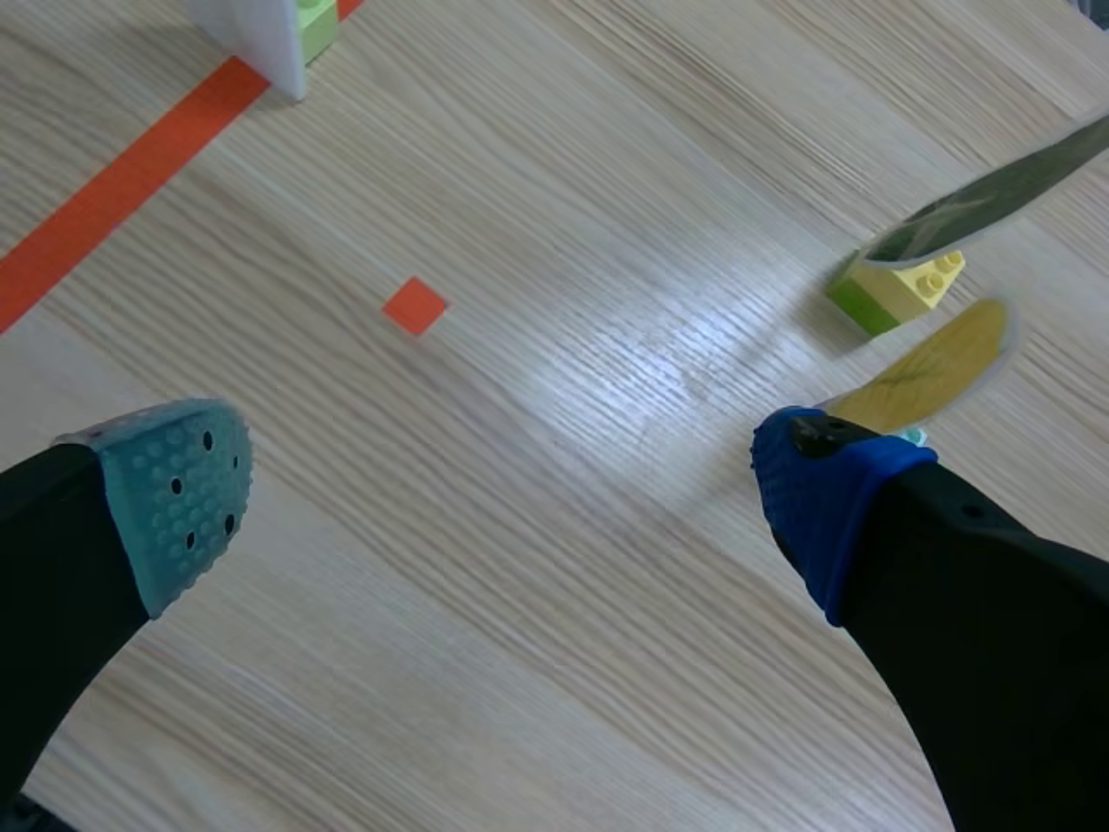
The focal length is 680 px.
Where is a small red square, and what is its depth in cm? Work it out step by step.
Location: (413, 307)
Edges: (398, 325), (431, 289)
Apparent size = √((431 - 398)² + (325 - 289)²) = 49 px
Physical size ≈ 2.1 cm
Depth = focal length × physical size / apparent size = 680 × 2.1 / 49 = 29.1 cm
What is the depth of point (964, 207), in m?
0.258
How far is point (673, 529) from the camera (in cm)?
29.4
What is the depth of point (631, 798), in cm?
26.5
